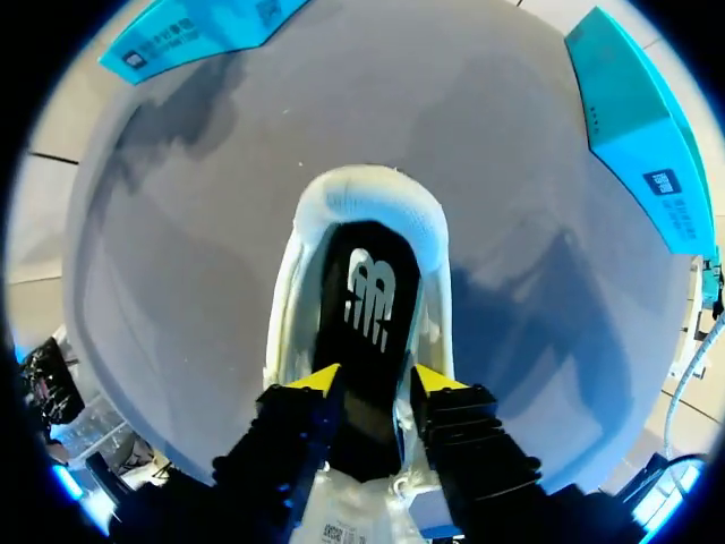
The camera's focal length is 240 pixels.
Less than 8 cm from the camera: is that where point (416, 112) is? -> no
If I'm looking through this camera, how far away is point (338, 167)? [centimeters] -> approx. 16.8 cm
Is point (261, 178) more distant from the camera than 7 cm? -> yes
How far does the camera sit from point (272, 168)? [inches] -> approx. 6.6 in
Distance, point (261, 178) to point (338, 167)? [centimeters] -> approx. 6.5 cm
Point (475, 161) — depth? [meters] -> approx. 0.170 m
